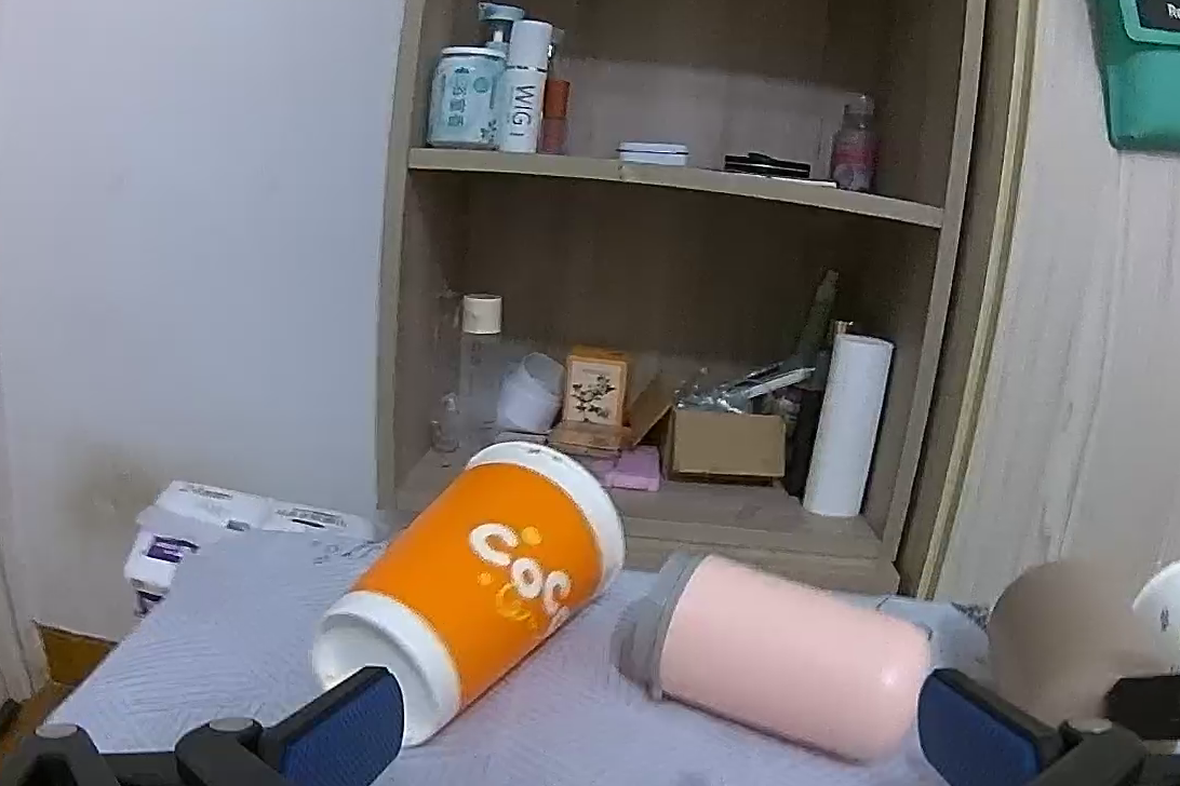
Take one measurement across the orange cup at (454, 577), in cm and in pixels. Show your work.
Actual span ≈ 7.1 cm
Opposite edges: (404, 529), (531, 651)
Span in the image = √((531 − 404)² + (651 − 529)²) = 176 px
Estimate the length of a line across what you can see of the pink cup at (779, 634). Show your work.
Actual span ≈ 6.1 cm
Opposite edges: (750, 726), (796, 583)
Span in the image = √((796 − 750)² + (726 − 583)²) = 150 px
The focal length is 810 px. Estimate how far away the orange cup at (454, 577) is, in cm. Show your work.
Distance = focal length × actual span ÷ span in the image = 810 × 7.1 ÷ 176 = 32.7 cm
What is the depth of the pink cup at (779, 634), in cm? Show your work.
Distance = focal length × actual span ÷ span in the image = 810 × 6.1 ÷ 150 = 32.9 cm
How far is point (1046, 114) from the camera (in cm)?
54.5
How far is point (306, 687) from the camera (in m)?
0.310
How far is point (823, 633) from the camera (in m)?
0.305
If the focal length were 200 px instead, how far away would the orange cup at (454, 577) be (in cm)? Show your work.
Distance = focal length × actual span ÷ span in the image = 200 × 7.1 ÷ 176 = 8.1 cm
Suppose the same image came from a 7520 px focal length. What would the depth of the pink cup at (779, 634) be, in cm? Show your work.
Distance = focal length × actual span ÷ span in the image = 7520 × 6.1 ÷ 150 = 305.8 cm
